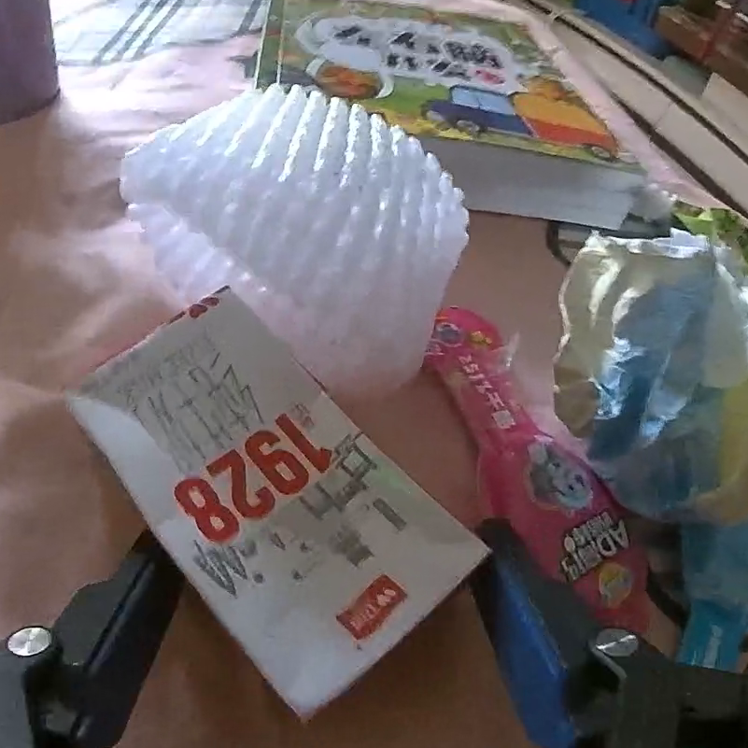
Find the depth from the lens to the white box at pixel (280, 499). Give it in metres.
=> Roughly 0.104 m
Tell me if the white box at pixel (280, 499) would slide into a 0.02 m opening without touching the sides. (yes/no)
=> No
